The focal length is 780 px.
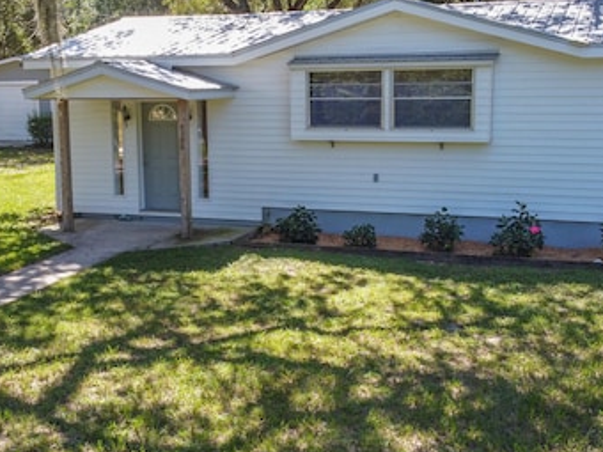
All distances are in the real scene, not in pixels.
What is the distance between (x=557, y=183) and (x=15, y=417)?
7.35m

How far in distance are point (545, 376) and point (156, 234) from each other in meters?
6.40

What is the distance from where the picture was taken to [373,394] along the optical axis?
5.08 m

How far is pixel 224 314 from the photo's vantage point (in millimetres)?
6820

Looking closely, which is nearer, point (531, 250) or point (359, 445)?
point (359, 445)

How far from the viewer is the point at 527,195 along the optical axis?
998cm

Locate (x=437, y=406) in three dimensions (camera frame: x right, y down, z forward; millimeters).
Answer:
(839, 1123, 4910)

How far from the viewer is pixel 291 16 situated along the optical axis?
1244cm

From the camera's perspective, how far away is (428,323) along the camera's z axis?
6.60m

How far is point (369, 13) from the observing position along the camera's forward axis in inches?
397

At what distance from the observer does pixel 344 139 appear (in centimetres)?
1044

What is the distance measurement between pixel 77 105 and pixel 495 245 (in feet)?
21.5

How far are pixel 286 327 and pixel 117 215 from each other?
6037 millimetres

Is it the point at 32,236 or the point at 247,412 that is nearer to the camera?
the point at 247,412

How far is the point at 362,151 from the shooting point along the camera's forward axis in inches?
416

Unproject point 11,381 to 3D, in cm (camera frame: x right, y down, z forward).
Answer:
(-197, 106, 523)

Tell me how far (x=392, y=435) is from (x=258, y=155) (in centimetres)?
696

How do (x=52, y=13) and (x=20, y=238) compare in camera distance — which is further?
(x=20, y=238)

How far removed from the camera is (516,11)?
11.0m

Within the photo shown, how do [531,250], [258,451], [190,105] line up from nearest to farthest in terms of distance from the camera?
[258,451]
[531,250]
[190,105]

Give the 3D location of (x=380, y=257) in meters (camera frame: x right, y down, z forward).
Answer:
(0.94, 0.38, 9.45)

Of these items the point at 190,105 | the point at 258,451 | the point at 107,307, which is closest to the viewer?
the point at 258,451

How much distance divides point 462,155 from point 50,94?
5.48m
